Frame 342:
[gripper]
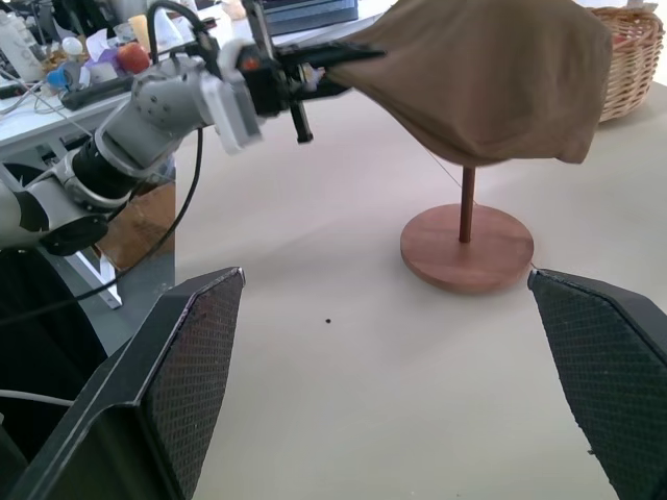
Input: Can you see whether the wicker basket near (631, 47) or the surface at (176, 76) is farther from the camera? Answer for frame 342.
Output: the wicker basket near (631, 47)
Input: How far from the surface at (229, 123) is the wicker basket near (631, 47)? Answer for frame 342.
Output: 20.9 inches
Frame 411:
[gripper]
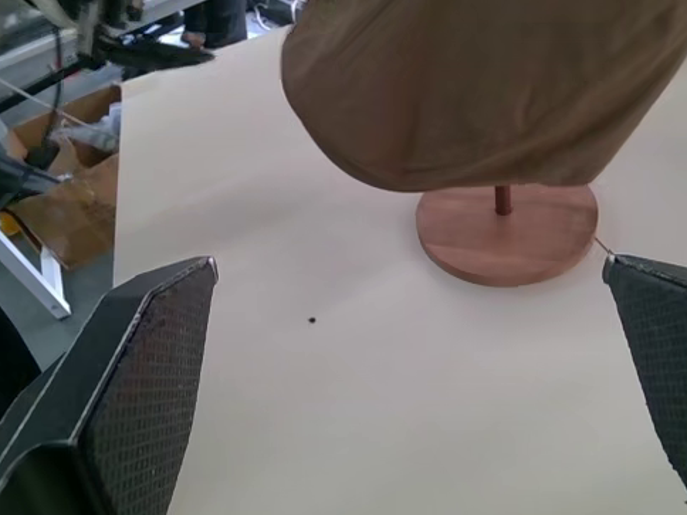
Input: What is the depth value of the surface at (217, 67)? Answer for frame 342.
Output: 13.0 inches
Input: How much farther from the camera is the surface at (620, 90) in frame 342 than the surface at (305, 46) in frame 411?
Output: 8.8 inches
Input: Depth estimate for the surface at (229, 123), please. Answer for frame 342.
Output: 12.7 inches
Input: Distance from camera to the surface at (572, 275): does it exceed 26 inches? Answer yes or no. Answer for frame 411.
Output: no
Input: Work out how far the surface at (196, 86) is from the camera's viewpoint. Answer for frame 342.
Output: 13.2 inches
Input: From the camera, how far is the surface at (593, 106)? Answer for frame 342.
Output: 12.3 inches
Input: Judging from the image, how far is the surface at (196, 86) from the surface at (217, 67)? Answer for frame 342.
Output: 0.9 inches
